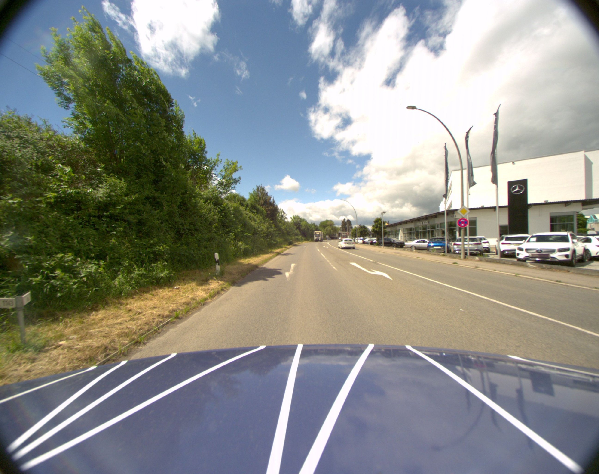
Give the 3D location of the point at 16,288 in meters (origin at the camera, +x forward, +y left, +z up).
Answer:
(3.93, 5.31, -0.91)

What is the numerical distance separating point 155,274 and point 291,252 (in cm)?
1643

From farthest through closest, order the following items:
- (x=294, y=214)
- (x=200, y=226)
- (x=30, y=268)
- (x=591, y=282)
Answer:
(x=294, y=214) → (x=200, y=226) → (x=591, y=282) → (x=30, y=268)

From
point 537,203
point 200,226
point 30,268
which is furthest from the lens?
point 537,203

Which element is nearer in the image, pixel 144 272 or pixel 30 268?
pixel 30 268

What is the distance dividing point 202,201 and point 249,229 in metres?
7.09

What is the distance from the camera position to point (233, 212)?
1963 cm

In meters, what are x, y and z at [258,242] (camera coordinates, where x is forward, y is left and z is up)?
(20.92, 4.23, -0.30)

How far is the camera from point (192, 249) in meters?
9.31

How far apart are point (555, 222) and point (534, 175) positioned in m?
8.39

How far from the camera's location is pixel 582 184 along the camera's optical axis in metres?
24.0

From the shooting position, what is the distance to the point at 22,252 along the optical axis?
402 cm

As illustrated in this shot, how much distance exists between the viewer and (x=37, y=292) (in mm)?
3914

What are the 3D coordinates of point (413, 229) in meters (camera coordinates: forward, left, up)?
(46.68, -25.08, 2.30)

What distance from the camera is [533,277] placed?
27.2 feet

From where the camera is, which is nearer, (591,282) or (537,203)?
(591,282)

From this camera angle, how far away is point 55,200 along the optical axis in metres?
5.60

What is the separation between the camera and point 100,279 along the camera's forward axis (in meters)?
5.30

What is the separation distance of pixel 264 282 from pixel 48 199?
6.19m

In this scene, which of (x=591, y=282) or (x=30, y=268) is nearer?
(x=30, y=268)

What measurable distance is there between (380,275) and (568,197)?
106 feet

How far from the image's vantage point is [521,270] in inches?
381

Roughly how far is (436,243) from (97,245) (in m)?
23.2
